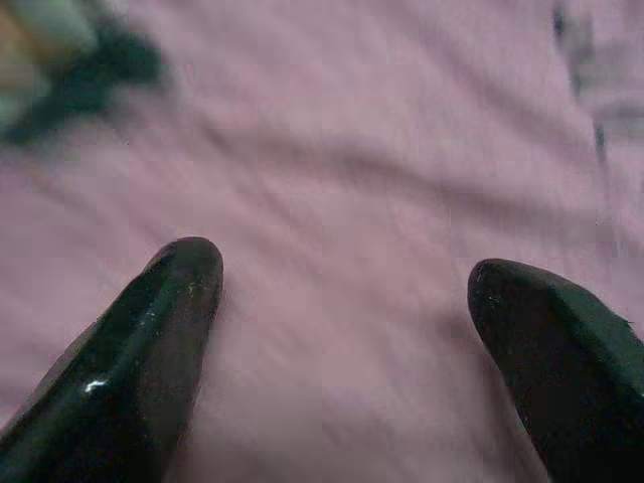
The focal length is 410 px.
Give me the depth of the sheet @ [333, 180]. (Use 'null' if it's out of view.)
Roughly 13.8 centimetres
